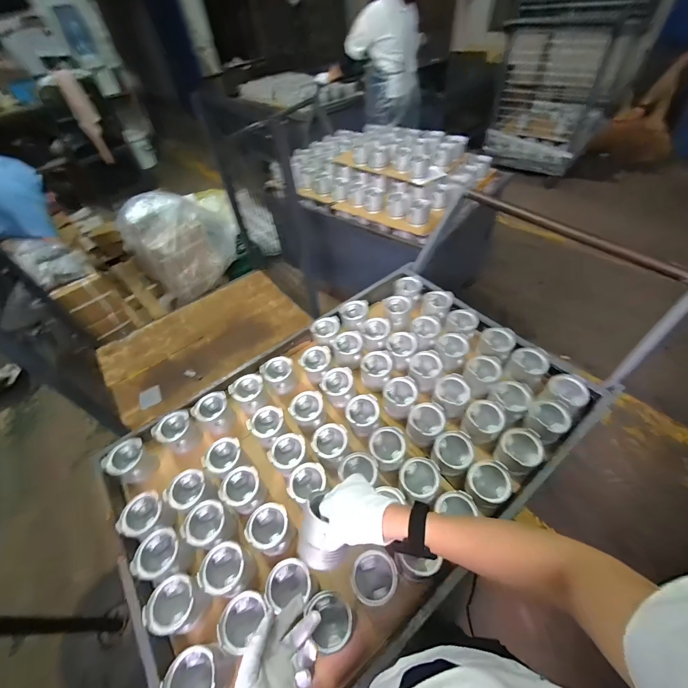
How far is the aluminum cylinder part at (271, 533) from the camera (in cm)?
68.6
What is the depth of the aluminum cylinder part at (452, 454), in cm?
75.8
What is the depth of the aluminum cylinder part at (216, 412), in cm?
90.2
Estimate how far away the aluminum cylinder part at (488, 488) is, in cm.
70.8
